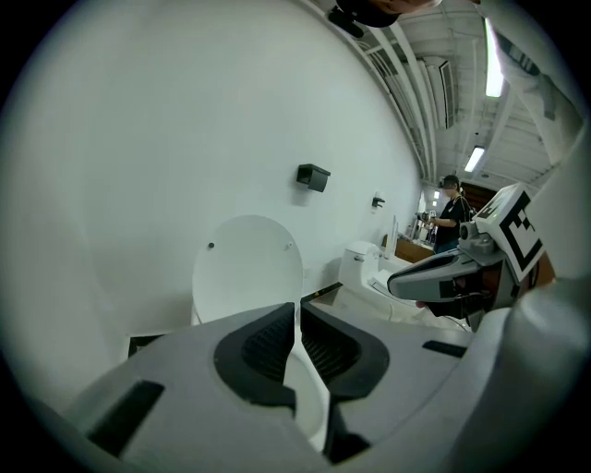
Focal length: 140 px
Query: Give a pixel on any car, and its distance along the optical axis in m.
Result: I can't tell, because I don't see any car.
Query: Could you estimate how far the surface at (227, 232) is from the camera (m)? Use a full sentence.
Result: The distance between the lens and the surface at (227, 232) is 0.374 meters.
Query: The upright lid @ (247, 269) is how far from the camera (m)? Use a full sentence.
Result: The upright lid @ (247, 269) has a depth from the camera of 0.416 meters.
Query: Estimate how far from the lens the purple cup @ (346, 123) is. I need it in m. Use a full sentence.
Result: I don't see a purple cup.
